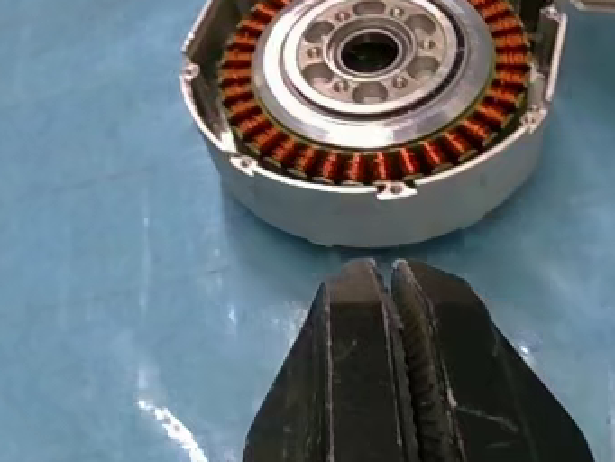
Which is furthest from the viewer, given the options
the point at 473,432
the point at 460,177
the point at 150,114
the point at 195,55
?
the point at 150,114

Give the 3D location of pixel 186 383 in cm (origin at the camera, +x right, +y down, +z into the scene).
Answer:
(-2.9, 3.8, 17.5)

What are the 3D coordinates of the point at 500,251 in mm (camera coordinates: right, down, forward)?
(49, 6, 182)

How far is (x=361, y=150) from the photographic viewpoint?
162 mm

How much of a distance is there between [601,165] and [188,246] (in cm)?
11.3

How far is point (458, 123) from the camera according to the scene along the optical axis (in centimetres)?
16.2

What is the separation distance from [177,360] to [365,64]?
88mm

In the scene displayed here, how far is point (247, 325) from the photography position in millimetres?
181

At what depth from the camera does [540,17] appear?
174 millimetres

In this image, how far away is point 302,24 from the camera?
0.184 m

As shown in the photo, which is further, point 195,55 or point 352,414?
point 195,55

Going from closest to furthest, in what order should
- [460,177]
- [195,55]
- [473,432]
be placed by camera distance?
1. [473,432]
2. [460,177]
3. [195,55]

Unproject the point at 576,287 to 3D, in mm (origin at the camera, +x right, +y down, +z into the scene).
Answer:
(66, 14, 173)

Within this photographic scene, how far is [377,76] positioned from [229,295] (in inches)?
2.65

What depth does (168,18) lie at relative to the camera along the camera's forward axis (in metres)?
0.243

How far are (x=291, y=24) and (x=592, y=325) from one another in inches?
4.17

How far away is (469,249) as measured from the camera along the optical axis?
0.184m

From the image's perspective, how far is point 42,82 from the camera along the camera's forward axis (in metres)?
0.234

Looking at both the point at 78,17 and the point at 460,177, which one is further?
the point at 78,17

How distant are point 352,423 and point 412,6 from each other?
139 millimetres

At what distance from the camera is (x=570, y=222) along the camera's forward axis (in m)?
0.183

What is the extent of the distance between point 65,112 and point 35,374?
8.7 cm
